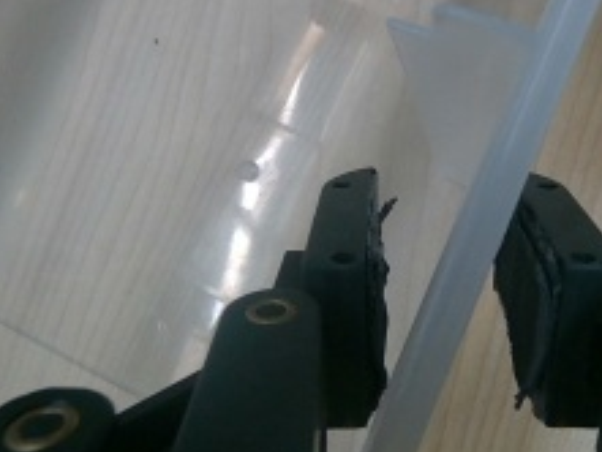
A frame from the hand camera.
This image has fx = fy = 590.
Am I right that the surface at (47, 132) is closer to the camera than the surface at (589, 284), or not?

Nope

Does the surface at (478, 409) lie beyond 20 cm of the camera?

Nope

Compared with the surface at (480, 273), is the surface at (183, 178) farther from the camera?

Yep

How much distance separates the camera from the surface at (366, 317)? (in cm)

I'd say 8.0 cm.

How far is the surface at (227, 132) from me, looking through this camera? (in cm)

The camera is 18.0 cm from the surface at (227, 132).

